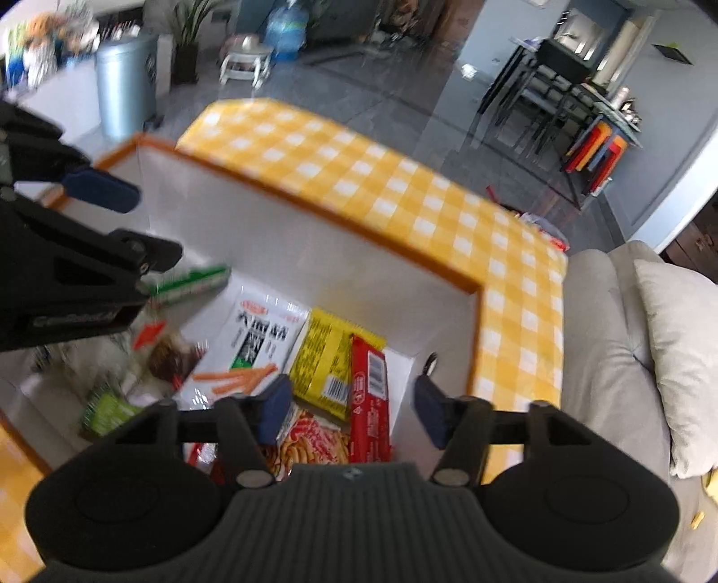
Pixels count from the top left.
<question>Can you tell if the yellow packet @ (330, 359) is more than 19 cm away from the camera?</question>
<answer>yes</answer>
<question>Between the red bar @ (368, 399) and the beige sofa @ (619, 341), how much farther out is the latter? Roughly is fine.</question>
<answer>24 cm</answer>
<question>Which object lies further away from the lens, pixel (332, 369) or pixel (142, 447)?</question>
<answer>pixel (332, 369)</answer>
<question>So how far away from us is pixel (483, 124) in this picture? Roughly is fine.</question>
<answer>207 cm</answer>
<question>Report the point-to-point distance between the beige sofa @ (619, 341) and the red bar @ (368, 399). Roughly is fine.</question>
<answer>52 cm</answer>
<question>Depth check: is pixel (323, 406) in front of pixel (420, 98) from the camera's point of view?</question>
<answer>yes</answer>
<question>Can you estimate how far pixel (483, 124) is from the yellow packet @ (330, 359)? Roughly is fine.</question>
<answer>245 cm</answer>
